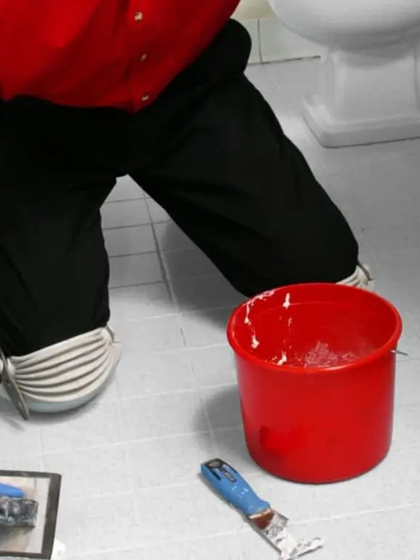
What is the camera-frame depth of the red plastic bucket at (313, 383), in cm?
156.0
